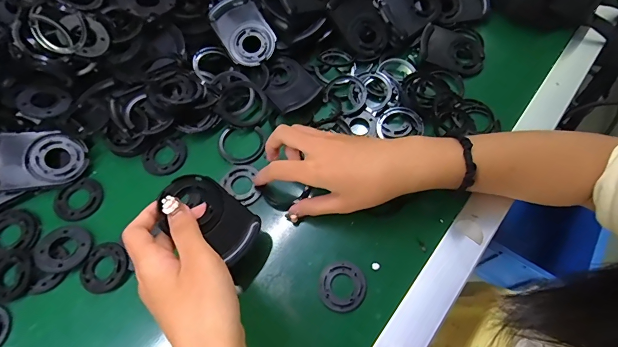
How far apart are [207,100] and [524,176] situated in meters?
0.337

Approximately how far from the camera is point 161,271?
262mm

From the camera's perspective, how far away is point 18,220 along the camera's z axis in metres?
0.388

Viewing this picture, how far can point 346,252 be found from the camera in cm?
35.7

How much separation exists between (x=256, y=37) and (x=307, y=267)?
26.8 centimetres

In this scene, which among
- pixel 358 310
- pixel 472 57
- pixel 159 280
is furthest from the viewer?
pixel 472 57

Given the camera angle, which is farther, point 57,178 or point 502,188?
point 57,178

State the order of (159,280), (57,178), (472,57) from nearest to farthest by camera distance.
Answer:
(159,280), (57,178), (472,57)

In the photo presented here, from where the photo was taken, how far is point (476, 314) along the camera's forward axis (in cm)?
49.6

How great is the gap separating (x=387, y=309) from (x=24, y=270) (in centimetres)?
32.8

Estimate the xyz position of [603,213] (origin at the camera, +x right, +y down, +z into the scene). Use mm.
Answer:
(279, 39, 321)

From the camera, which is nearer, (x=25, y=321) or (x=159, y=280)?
(x=159, y=280)

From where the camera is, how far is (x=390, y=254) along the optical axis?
35.4 cm

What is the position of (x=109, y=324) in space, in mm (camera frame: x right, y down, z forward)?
(-172, 131, 347)

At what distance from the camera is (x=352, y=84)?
427 millimetres

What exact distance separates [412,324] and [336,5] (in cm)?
36.2

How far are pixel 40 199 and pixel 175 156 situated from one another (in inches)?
5.18

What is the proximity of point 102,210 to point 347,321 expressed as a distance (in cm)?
26.3

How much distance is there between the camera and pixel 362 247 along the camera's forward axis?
359 millimetres

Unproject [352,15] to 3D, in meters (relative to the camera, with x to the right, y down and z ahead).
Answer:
(0.055, -0.197, 0.439)

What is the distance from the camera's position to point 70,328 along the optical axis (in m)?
0.347

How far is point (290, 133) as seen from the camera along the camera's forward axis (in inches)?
13.63
